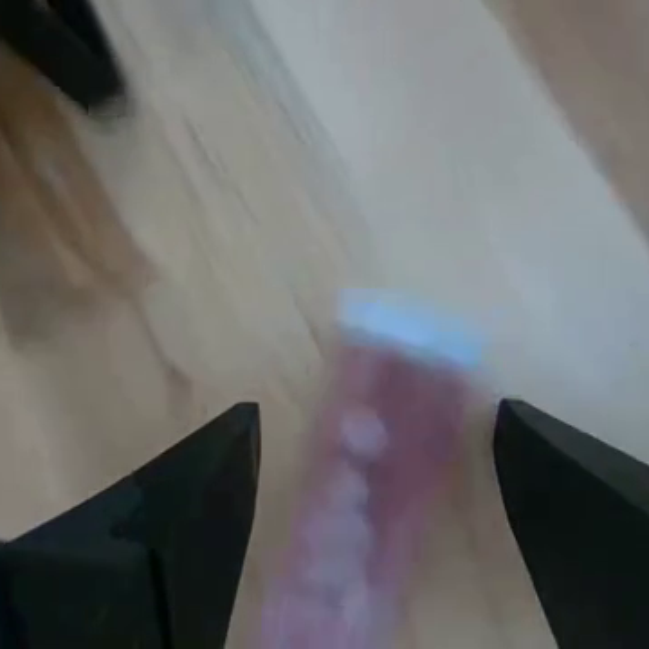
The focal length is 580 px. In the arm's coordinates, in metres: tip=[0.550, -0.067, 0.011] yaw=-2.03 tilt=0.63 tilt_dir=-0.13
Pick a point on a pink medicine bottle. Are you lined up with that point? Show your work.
Pink medicine bottle: at (363, 449)
Going straight down, the gripper lands at: (389, 428)
Gap right in the image: about -0.005 m
Gap up in the image: about -0.005 m
Image right, in the arm's axes = (cos(yaw), sin(yaw)) = (cos(-2.03), sin(-2.03)) = (-0.443, -0.896)
Image up, in the arm's axes = (-sin(yaw), cos(yaw)) = (0.896, -0.443)
Move = gap right * image right + gap up * image up = -0.005 * (-0.443, -0.896) + (-0.005) * (0.896, -0.443) = (-0.002, 0.007) m
New position = tip + move = (0.550, -0.067) + (-0.002, 0.007) = (0.548, -0.060) m
Length of the move = sqrt((-0.002)^2 + 0.007^2) = 0.007 m
Lined up (within 0.02 m)? 0.007 < 0.02, so yes
